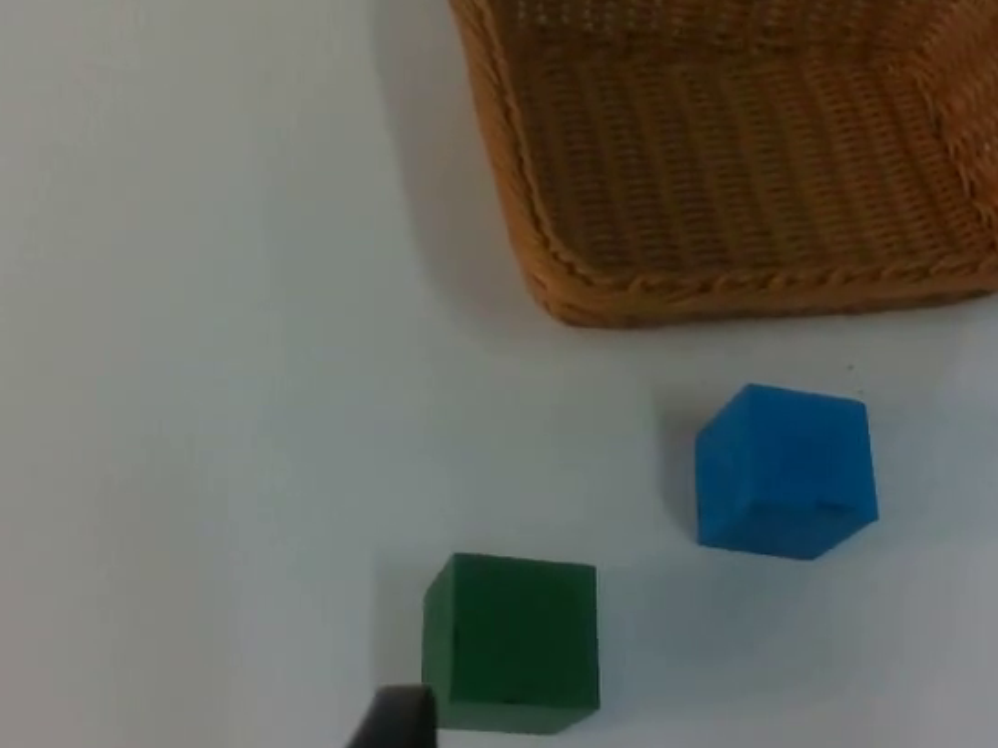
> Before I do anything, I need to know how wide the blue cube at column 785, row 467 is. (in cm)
About 6.7 centimeters
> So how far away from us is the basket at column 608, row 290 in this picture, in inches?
About 16.0 inches
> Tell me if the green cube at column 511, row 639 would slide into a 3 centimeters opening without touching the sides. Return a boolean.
False
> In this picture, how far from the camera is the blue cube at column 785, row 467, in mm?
About 411 millimeters
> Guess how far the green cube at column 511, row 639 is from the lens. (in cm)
About 35.8 centimeters
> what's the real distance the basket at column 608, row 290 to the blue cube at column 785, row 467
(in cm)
About 9.2 centimeters
